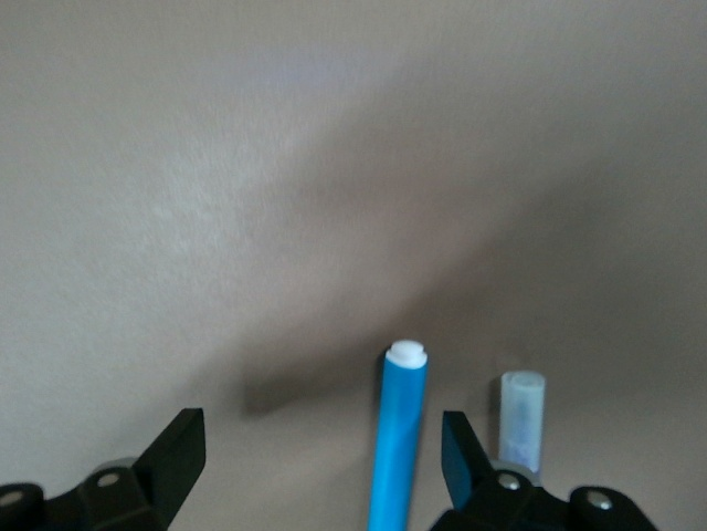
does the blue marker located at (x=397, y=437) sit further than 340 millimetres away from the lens No
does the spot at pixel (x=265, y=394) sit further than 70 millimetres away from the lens Yes
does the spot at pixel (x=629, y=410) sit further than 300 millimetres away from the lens No
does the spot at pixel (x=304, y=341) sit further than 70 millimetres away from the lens Yes
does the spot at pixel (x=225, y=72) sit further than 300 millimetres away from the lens No
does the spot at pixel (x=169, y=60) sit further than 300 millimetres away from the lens No
